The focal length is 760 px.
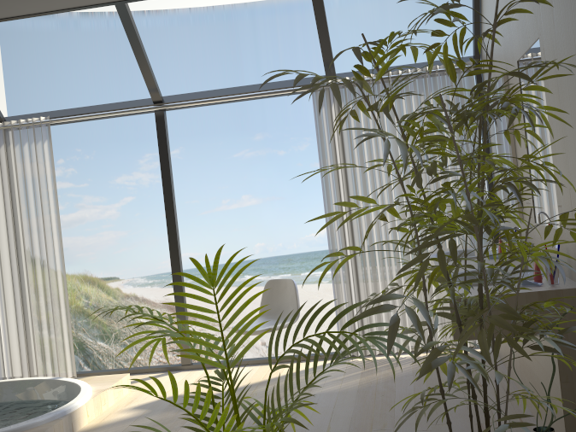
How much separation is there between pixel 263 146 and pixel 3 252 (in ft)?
34.1

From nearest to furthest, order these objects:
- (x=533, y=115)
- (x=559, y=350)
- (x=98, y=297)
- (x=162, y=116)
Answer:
(x=559, y=350) → (x=533, y=115) → (x=162, y=116) → (x=98, y=297)

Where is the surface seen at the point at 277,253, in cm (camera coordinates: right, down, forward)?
(-23, 81, 1620)

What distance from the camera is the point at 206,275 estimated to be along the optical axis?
1.87 m

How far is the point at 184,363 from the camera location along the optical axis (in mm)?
5980

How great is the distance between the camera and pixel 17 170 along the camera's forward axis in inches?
236

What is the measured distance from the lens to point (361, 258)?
5.67 meters

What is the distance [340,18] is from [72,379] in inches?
477

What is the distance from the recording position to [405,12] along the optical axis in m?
15.5

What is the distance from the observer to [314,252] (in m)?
16.2

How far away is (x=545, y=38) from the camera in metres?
3.20

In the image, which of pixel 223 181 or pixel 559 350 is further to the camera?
pixel 223 181

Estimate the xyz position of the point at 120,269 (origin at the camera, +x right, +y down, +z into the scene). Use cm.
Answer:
(-347, 110, 1568)

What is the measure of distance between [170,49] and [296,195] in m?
4.09

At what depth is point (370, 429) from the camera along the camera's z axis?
13.2 feet

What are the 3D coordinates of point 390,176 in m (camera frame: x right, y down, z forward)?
(0.76, -0.29, 5.55)

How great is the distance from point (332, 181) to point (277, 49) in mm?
10935

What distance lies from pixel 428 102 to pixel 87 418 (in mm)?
3436

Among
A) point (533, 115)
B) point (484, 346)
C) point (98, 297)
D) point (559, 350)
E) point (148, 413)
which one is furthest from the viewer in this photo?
point (98, 297)

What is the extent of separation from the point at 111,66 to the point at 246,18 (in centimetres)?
303

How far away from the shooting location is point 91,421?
477cm

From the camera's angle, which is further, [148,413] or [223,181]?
[223,181]
